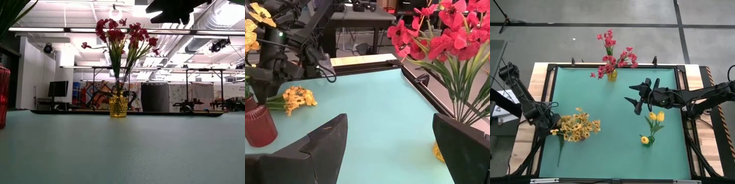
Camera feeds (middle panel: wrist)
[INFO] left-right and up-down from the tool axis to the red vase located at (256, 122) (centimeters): left 26, then down 12
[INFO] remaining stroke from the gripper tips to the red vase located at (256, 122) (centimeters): 20
